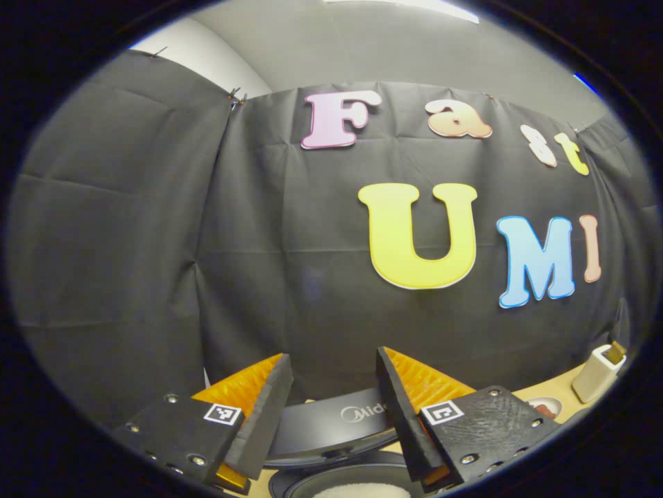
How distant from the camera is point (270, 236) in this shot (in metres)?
0.64

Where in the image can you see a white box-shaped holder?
[597,374]

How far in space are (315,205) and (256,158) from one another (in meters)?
0.31

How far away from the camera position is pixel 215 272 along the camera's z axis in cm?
64.4

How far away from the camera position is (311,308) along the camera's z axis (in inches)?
23.67

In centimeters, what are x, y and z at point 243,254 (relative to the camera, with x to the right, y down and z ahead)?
(-27.2, 2.1, 64.2)

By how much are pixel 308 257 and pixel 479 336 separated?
577 millimetres

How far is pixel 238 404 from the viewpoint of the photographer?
0.08 meters

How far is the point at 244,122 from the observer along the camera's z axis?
709mm

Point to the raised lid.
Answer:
(333, 422)

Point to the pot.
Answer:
(360,490)

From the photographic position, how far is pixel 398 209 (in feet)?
1.93

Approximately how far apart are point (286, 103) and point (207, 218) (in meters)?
0.61

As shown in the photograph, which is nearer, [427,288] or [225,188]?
[427,288]

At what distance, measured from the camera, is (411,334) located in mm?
524

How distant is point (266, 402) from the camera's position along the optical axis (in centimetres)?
8.9

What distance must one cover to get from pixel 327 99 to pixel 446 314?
932 millimetres

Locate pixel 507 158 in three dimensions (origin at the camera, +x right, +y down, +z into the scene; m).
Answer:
(0.624, -0.366, 0.533)

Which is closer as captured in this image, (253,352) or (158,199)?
(158,199)
